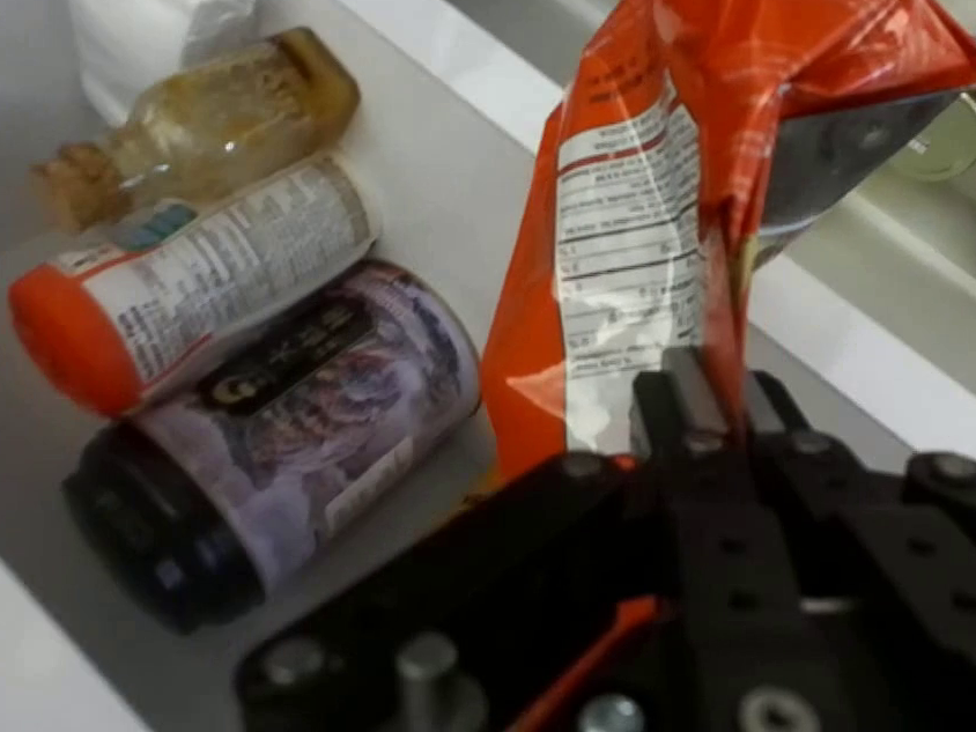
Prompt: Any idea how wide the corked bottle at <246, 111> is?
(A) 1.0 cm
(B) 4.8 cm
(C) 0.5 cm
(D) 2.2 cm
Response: B

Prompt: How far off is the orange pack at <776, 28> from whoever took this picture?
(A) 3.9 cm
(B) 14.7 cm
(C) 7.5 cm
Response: B

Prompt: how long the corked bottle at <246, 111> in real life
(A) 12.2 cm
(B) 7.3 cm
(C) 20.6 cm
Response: A

